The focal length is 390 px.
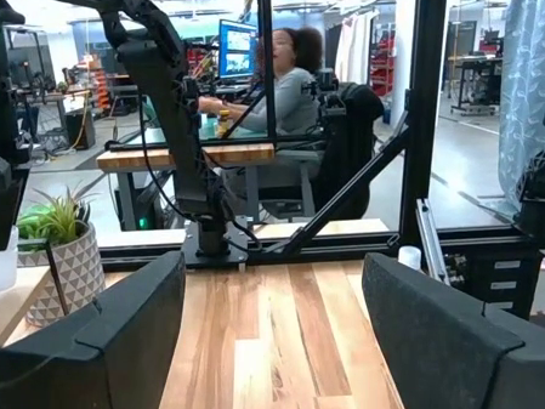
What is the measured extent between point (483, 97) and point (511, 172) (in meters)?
2.71

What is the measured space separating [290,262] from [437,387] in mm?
662

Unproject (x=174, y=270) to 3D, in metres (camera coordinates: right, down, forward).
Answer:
(-0.023, 0.015, 0.089)

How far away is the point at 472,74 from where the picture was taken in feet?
16.59

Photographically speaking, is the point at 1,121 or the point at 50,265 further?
the point at 50,265

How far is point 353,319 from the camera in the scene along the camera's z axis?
571mm

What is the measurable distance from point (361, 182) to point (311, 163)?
1.07m

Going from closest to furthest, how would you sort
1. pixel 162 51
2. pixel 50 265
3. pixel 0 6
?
pixel 0 6, pixel 50 265, pixel 162 51

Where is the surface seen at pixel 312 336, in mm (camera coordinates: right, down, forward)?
(54, 180, 538)

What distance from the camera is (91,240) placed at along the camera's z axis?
1.918ft

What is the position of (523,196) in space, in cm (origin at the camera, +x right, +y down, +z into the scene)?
(45.8, -1.6, 74.3)

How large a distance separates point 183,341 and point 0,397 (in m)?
0.54

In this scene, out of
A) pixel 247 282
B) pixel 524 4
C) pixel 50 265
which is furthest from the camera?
pixel 524 4

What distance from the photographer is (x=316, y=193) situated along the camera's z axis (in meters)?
1.82

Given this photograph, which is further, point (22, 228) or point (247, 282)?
point (247, 282)

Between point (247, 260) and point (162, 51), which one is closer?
point (162, 51)

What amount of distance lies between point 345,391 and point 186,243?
42.5 cm

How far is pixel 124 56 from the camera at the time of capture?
503 millimetres

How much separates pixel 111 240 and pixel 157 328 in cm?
79.6

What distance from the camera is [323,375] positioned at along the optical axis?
471 millimetres

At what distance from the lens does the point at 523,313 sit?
765 mm

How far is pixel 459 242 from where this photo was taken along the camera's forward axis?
29.31 inches

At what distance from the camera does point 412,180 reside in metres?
0.69
